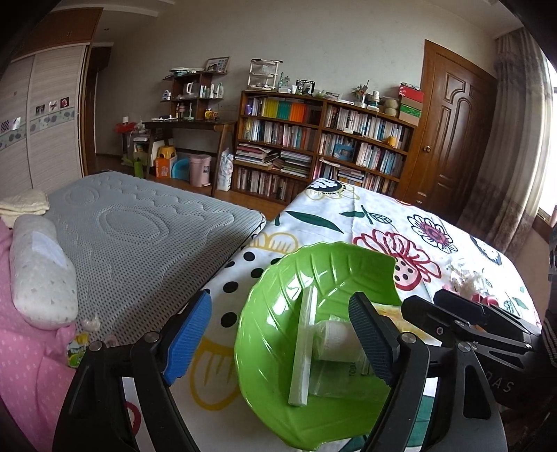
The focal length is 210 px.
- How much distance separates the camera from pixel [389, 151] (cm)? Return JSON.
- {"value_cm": 158.6}
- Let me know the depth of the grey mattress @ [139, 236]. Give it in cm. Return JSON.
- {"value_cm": 75.7}
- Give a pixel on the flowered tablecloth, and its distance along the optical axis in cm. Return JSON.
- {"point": [383, 216], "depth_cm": 46.1}
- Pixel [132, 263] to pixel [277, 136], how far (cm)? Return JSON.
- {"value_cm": 170.4}
